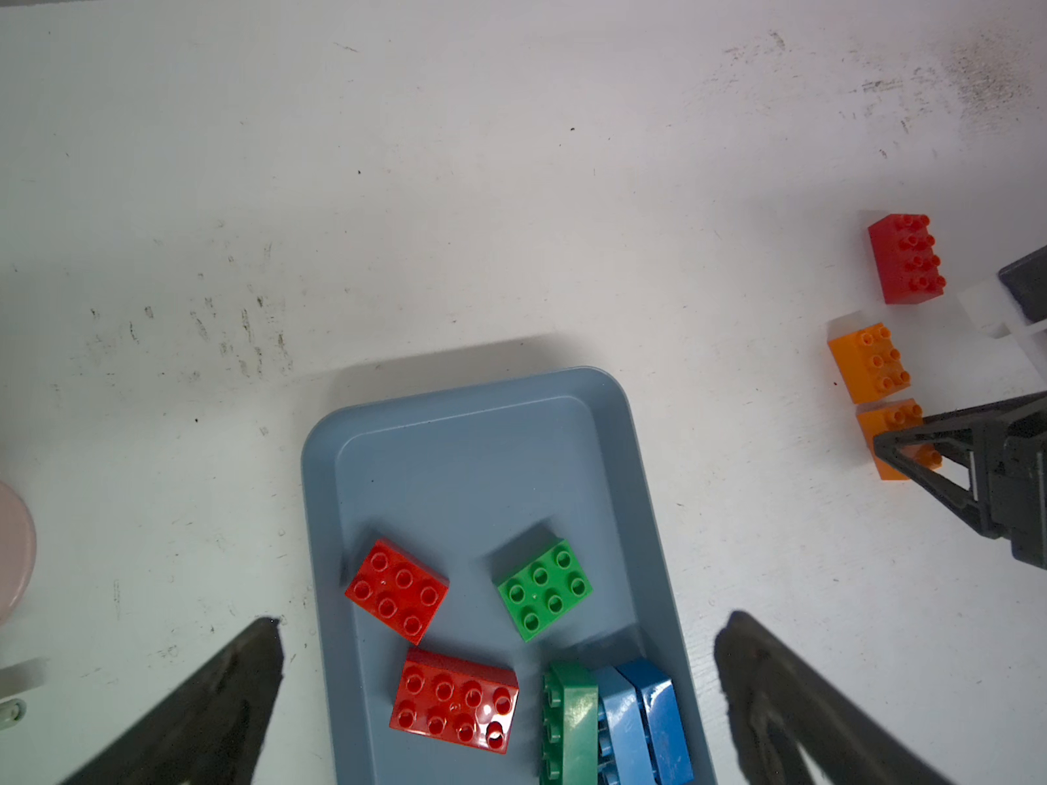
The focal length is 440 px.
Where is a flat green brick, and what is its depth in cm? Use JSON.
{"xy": [544, 588], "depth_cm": 25.1}
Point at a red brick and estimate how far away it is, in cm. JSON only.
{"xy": [905, 258], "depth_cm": 34.2}
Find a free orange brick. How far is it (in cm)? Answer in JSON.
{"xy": [869, 360], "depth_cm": 31.4}
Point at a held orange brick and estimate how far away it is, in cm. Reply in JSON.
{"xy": [889, 424], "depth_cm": 31.5}
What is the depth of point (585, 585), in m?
0.252
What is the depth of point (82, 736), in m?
0.226
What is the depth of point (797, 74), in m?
0.387
